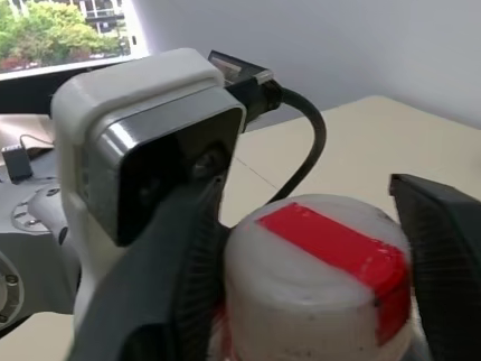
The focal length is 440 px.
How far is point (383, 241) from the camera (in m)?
0.086
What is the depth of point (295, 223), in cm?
9.4
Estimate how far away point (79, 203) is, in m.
0.119
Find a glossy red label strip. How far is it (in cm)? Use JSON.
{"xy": [375, 262], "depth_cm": 8.1}
